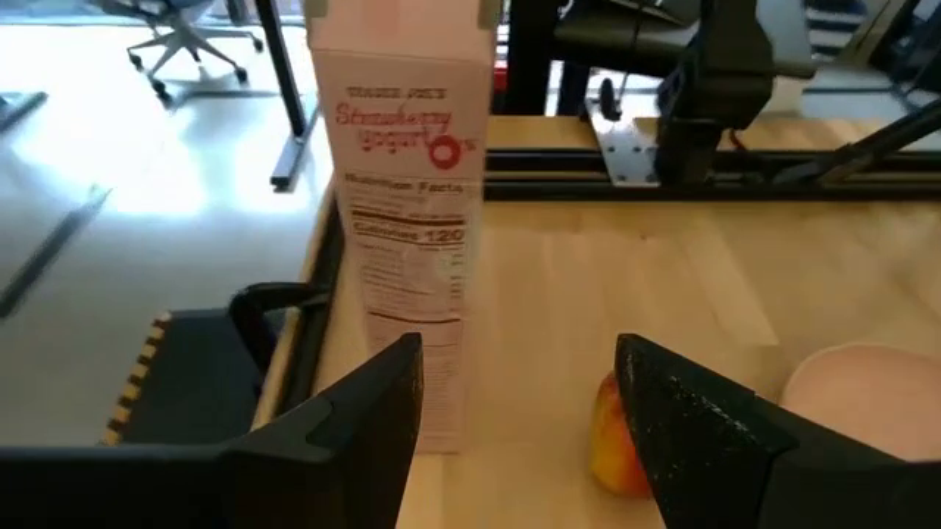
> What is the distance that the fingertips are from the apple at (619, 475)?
21.8 centimetres
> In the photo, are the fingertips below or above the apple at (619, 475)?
above
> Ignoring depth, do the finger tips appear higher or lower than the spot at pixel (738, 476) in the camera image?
higher
